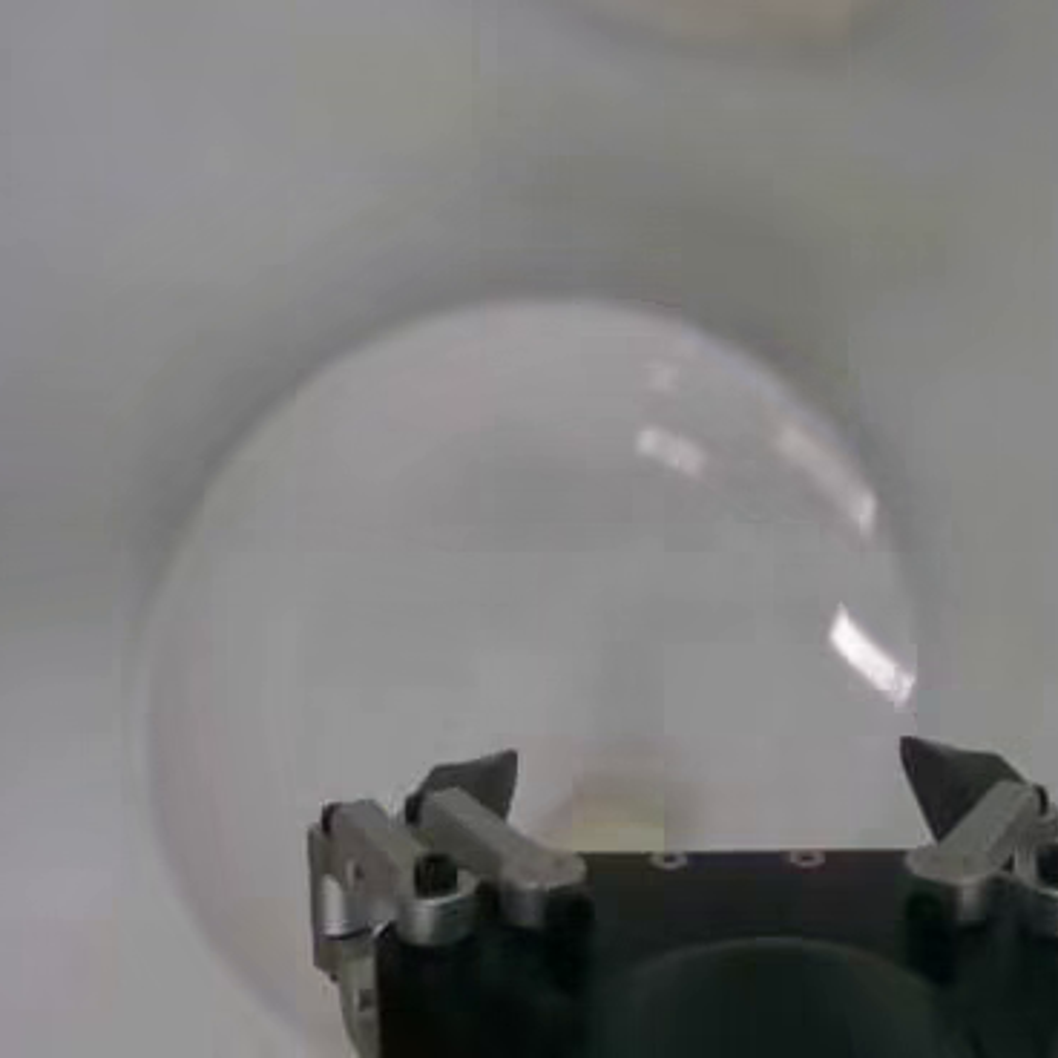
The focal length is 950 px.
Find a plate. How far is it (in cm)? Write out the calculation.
Position in the image: (524, 550)
Edges: (147, 736), (882, 516)
Size in pixels = sqrt((882 - 147)^2 + (736 - 516)^2) = 767 px
Actual size: about 30.3 cm
Distance from the camera = focal length * actual size / size in pixels = 950 * 30.3 / 767 = 37.5 cm
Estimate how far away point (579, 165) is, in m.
0.393
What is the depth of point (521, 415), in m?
0.383
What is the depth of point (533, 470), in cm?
38.8
